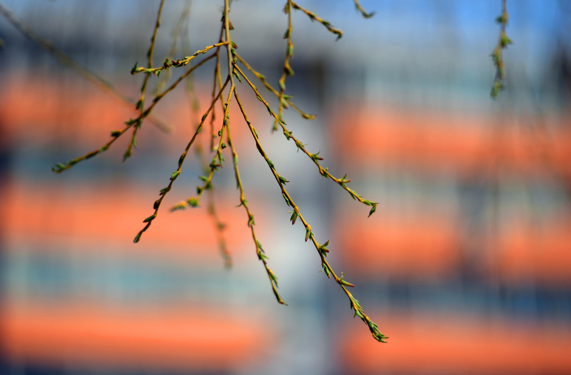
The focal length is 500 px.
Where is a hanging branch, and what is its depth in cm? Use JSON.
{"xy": [312, 237], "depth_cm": 37.3}
